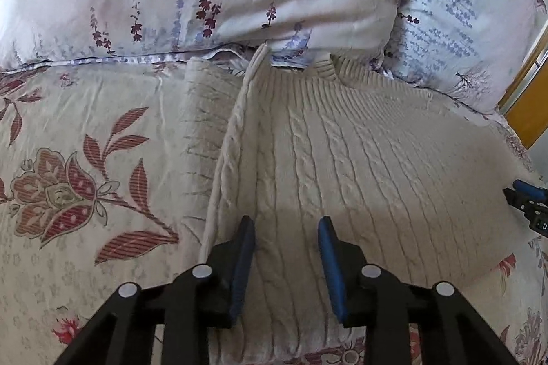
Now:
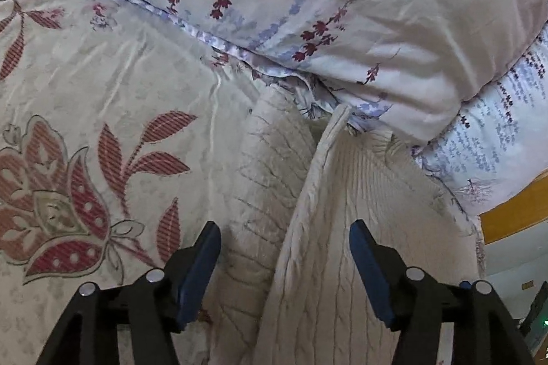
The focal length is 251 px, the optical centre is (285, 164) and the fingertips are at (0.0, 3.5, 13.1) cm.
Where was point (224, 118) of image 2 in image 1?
[170, 101]
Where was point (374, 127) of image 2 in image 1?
[312, 58]
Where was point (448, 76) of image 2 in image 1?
out of view
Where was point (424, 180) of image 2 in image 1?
[404, 90]
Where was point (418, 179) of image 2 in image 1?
[395, 89]
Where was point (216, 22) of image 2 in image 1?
[141, 43]
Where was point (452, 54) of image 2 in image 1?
out of view
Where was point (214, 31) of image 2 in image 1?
[145, 51]
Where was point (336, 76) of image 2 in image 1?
[243, 31]
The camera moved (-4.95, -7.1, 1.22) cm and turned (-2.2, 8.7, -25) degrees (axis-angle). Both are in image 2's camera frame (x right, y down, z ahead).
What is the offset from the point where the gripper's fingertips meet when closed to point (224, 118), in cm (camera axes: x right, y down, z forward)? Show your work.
Match in image 1: (170, 101)
Lens distortion: too large to triangulate
Depth by eye ≈ 15.8 cm
Right of the camera ≈ -4.0 cm
Down from the camera ≈ -3.0 cm
Offset = (right, down, depth) - fingertips = (-4.0, -3.0, 15.8) - (0.0, 3.5, 13.1) = (-4.0, -6.5, 2.7) cm
Between the fingers? no
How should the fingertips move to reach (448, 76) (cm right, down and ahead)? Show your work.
Match in image 1: out of view, so can't triangulate
Depth by eye ≈ 19.5 cm
Right of the camera ≈ 15.8 cm
Down from the camera ≈ -8.5 cm
Offset = (right, down, depth) - fingertips = (15.8, -8.5, 19.5) - (0.0, 3.5, 13.1) = (15.8, -12.0, 6.4) cm
Between the fingers? no
